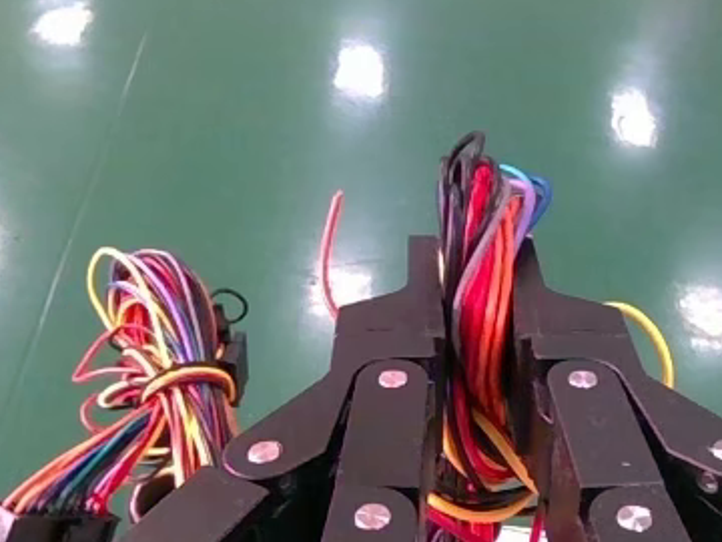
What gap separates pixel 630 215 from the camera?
1.73 meters

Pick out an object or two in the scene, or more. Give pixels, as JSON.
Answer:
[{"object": "wires", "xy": [478, 368]}]

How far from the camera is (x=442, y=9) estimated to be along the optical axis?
210.9cm

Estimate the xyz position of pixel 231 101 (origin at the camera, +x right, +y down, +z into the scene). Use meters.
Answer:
(-0.264, -0.350, 1.819)

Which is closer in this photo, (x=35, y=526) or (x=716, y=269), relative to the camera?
(x=35, y=526)

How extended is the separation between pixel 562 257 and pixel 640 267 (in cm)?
15.4

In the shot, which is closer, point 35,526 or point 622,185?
point 35,526

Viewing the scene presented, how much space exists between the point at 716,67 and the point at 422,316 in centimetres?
219.0

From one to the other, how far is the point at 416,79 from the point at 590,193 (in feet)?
1.54

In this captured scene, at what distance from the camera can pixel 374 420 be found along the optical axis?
0.11 meters

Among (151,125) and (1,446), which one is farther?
(151,125)

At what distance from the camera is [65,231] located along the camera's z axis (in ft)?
5.12

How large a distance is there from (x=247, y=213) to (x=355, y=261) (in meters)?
0.22

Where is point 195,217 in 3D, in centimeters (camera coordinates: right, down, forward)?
(-29.8, -9.7, 161.0)

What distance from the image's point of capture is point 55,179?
1.63m

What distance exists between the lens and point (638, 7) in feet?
7.26

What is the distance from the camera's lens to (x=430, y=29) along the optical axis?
80.94 inches

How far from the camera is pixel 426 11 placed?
210.2 cm
